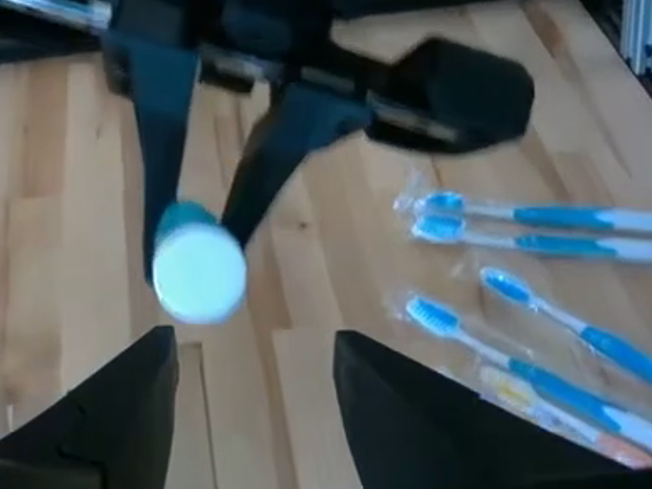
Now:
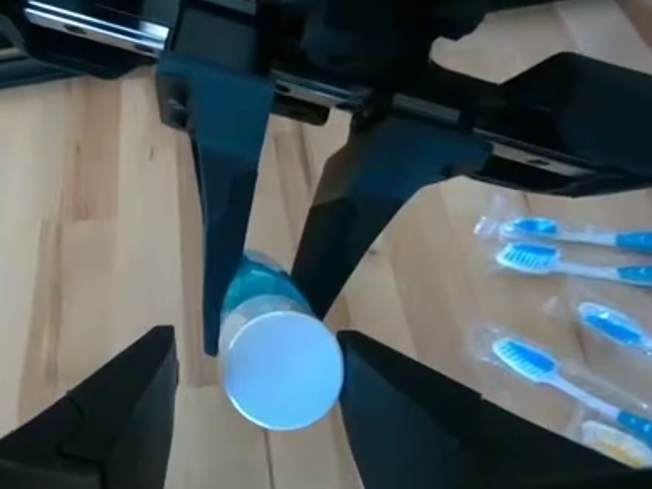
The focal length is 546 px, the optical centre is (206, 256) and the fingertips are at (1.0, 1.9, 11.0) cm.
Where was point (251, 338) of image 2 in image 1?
[177, 252]
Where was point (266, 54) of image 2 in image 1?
[193, 31]
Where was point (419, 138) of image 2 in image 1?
[321, 103]
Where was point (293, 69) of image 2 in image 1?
[216, 44]
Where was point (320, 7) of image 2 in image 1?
out of view
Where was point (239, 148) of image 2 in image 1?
[171, 109]
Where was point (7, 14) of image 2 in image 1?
out of view
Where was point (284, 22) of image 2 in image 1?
[210, 5]
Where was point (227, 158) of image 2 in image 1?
[162, 117]
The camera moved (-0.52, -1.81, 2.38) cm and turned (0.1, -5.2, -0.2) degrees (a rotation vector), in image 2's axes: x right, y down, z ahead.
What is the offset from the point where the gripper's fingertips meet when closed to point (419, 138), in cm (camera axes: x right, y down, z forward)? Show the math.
Same point in image 1: (321, 103)
Lens distortion: small
Corrected for the turn = (321, 103) rotated by (-0.1, 5.2, 0.2) degrees = (374, 101)
Disparity in x = 374 - 419 = -45 px
Pixels from centre = 374 - 206 = 168 px
Depth = (focal length * move right - pixels from centre * move ahead) / disparity = (546 * (-0.52) - 168 * 2.38) / (-45) = (-283.92 - 399.84) / (-45) = -683.76 / (-45) = 15.2 cm
Right of the camera = (x - centre x) * depth / focal length = (419 - 206) * 15.2 / 546 = 5.9 cm
Down from the camera = (y - centre y) * depth / focal length = (138 - 256) * 15.2 / 546 = -3.3 cm
From the fingertips = (right, down, depth) - fingertips = (5.9, -3.3, 15.2) - (1.0, 1.9, 11.0) = (4.9, -5.2, 4.2) cm
Is that point where the fingertips would close? no
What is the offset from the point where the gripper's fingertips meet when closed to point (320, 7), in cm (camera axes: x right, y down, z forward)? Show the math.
Same point in image 1: out of view, so can't triangulate
Depth by eye ~ 13.2 cm
Right of the camera = (x - centre x) * depth / focal length = (320 - 206) * 13.2 / 546 = 2.8 cm
Down from the camera = (y - centre y) * depth / focal length = (7 - 256) * 13.2 / 546 = -6.0 cm
From the fingertips = (right, down, depth) - fingertips = (2.8, -6.0, 13.2) - (1.0, 1.9, 11.0) = (1.8, -7.9, 2.2) cm
Is that point where the fingertips would close? no
